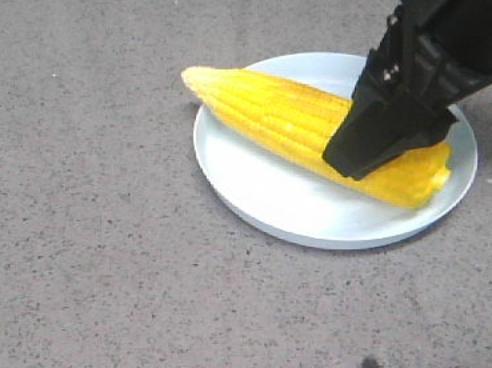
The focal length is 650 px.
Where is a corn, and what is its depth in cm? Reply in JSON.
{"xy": [283, 115], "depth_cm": 40.1}
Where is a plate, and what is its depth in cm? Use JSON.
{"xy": [292, 203], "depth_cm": 41.1}
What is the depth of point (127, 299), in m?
0.37
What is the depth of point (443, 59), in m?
0.31
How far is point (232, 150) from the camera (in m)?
0.44
